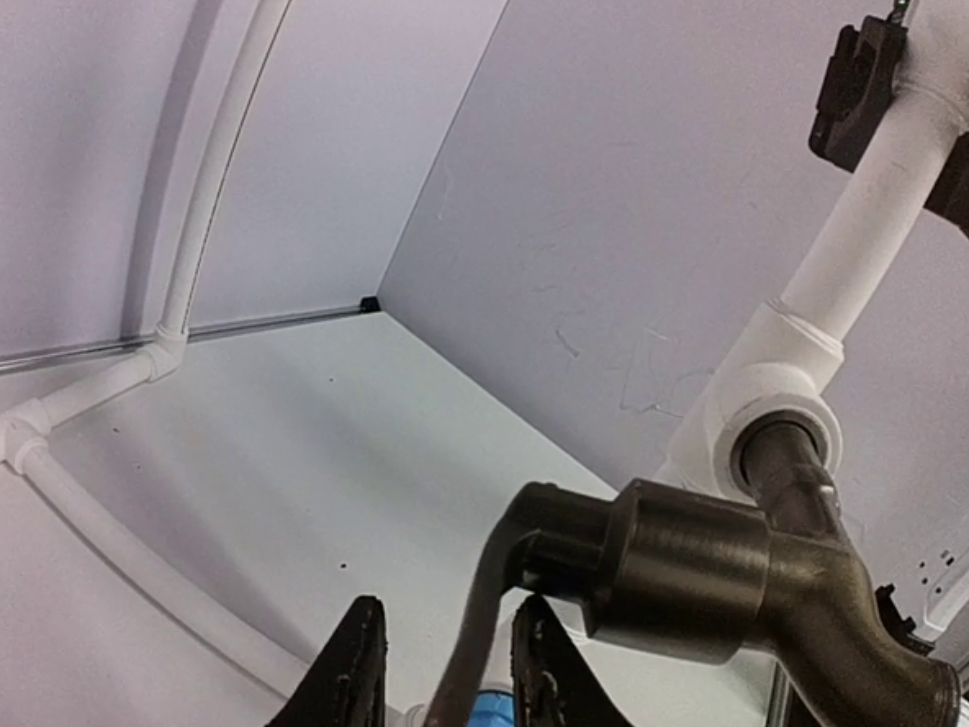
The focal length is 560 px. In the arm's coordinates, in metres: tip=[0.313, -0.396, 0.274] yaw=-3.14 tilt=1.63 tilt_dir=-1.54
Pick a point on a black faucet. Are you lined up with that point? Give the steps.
Black faucet: pixel (716, 562)
Spot straight below the gripper: (457, 613)
Error right in the image ~ 0.032 m
Error up in the image ~ -0.007 m (measured parallel to the ground, though from here the point appears above the landing spot)
Image right, in the arm's axes = (cos(yaw), sin(yaw)) = (cos(-3.14), sin(-3.14)) = (-1.000, -0.002)
Image up, in the arm's axes = (-sin(yaw), cos(yaw)) = (0.002, -1.000)
Move = error right * image right + error up * image up = 0.032 * (-1.000, -0.002) + (-0.007) * (0.002, -1.000) = (-0.032, 0.007) m
Target = tip + move = (0.313, -0.396) + (-0.032, 0.007) = (0.281, -0.389) m
Length of the move = sqrt((-0.032)**2 + 0.007**2) = 0.033 m
Lined up (within 0.02 m)? 0.033 >= 0.02, so no
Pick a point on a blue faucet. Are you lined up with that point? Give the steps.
Blue faucet: pixel (495, 711)
Spot straight below the gripper: (457, 613)
Error right in the image ~ 0.058 m
Error up in the image ~ 0.041 m (measured parallel to the ground, though from here the point appears below the landing spot)
Image right, in the arm's axes = (cos(yaw), sin(yaw)) = (cos(-3.14), sin(-3.14)) = (-1.000, -0.002)
Image up, in the arm's axes = (-sin(yaw), cos(yaw)) = (0.002, -1.000)
Move = error right * image right + error up * image up = 0.058 * (-1.000, -0.002) + 0.041 * (0.002, -1.000) = (-0.058, -0.041) m
Target = tip + move = (0.313, -0.396) + (-0.058, -0.041) = (0.255, -0.437) m
Length of the move = sqrt((-0.058)**2 + (-0.041)**2) = 0.071 m
Lined up (within 0.02 m)? 0.071 >= 0.02, so no
